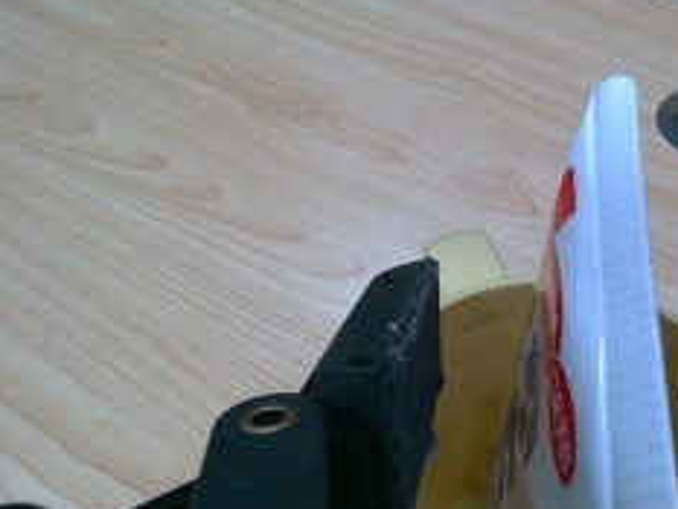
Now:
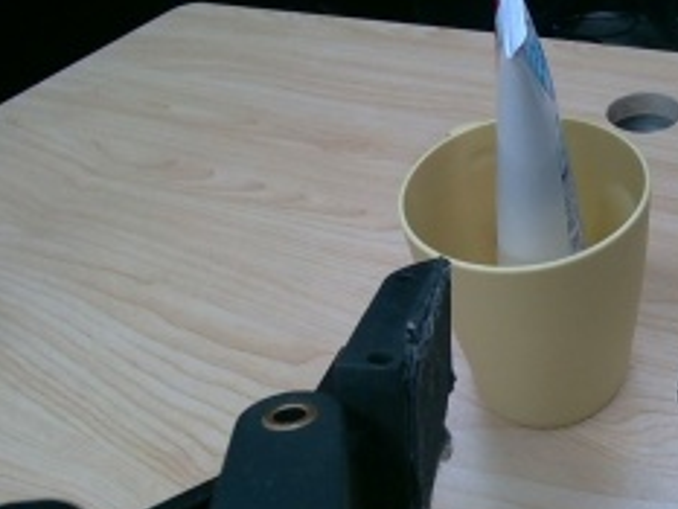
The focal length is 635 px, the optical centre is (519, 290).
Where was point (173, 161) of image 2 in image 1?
[37, 94]
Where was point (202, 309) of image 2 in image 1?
[49, 380]
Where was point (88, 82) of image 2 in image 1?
out of view
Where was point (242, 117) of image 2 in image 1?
[146, 32]
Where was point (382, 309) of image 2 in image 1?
on the gripper
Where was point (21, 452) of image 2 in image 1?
out of view
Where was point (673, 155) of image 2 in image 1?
out of view
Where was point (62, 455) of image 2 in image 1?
out of view
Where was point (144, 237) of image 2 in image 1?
out of view
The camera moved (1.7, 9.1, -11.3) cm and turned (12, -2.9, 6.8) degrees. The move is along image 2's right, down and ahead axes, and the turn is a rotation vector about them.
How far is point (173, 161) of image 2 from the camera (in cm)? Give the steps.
Same point in image 1: (37, 94)
Lens distortion: small
With the camera's turn undone = (37, 94) rotated by (-12, 2.9, -6.8) degrees = (89, 289)
Shift in y = 289 - 161 = 128 px
Pixels from centre = 289 - 290 = -1 px
Depth = (focal length · move down - pixels from centre · move ahead) / shift = (635 · 9.1 - (-1) · (-11.3)) / 128 = (5778.5 - 11.3) / 128 = 5767.2 / 128 = 45.1 cm
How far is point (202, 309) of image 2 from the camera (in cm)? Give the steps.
Same point in image 1: (49, 380)
Lens distortion: small
With the camera's turn undone = (49, 380) rotated by (-12, 2.9, -6.8) degrees = (92, 572)
Shift in y = 572 - 309 = 263 px
Pixels from centre = 572 - 290 = 282 px
Depth = (focal length · move down - pixels from centre · move ahead) / shift = (635 · 9.1 - 282 · (-11.3)) / 263 = (5778.5 - (-3186.6)) / 263 = 8965.1 / 263 = 34.1 cm
